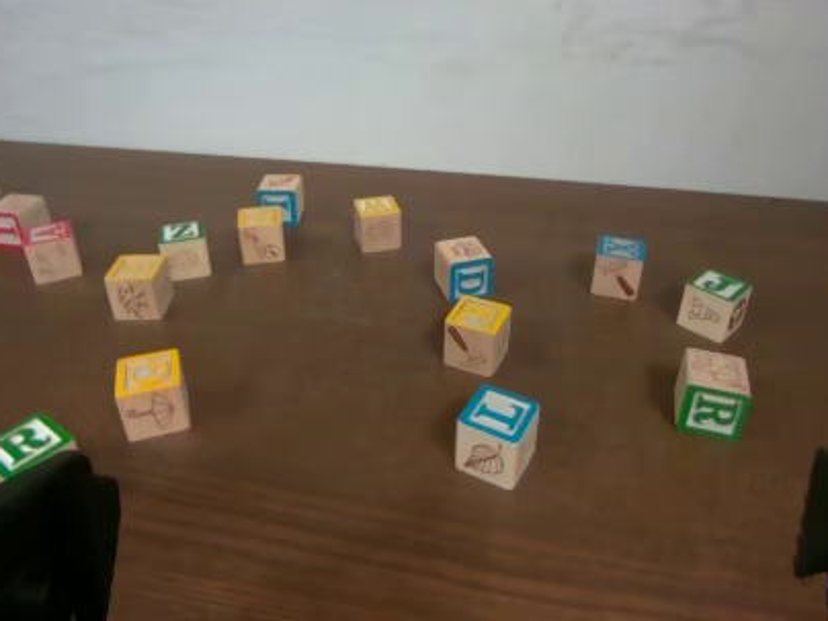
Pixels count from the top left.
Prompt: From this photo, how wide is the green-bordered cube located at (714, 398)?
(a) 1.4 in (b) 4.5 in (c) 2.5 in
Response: a

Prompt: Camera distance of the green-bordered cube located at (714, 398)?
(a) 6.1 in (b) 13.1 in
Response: b

